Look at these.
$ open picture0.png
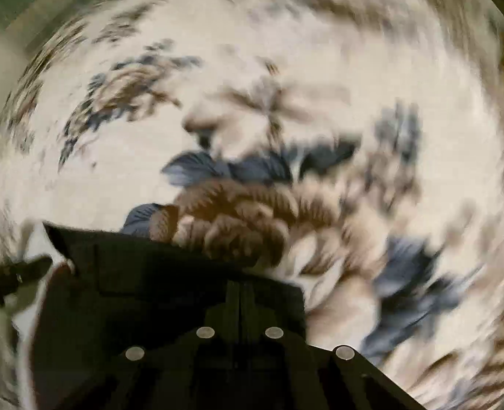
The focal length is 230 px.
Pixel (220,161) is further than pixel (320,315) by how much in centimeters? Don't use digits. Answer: Six centimetres.
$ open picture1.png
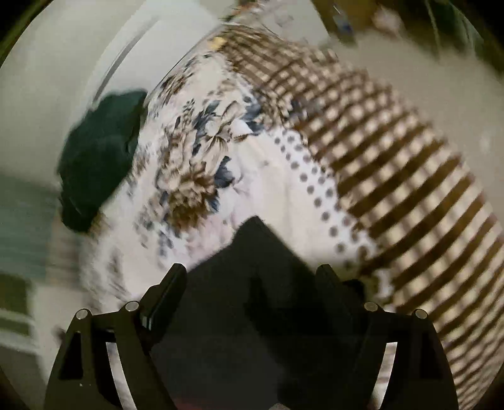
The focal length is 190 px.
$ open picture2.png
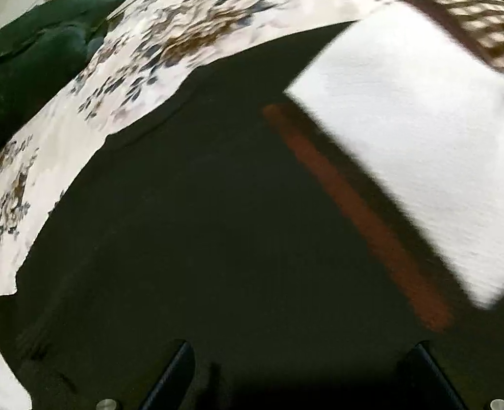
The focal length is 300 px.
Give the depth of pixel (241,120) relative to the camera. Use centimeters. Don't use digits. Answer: Twenty-four centimetres.
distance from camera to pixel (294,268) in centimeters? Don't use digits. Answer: Sixteen centimetres.
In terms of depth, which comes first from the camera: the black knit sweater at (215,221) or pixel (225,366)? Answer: Pixel (225,366).
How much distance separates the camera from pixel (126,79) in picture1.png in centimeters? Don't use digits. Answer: Fifty-six centimetres.
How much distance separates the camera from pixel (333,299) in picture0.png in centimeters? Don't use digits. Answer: Sixteen centimetres.
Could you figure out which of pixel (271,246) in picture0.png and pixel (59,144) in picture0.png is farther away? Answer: Pixel (59,144) in picture0.png.
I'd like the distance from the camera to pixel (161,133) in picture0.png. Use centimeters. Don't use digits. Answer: Twenty-five centimetres.
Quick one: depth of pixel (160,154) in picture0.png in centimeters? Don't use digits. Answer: Twenty-four centimetres.
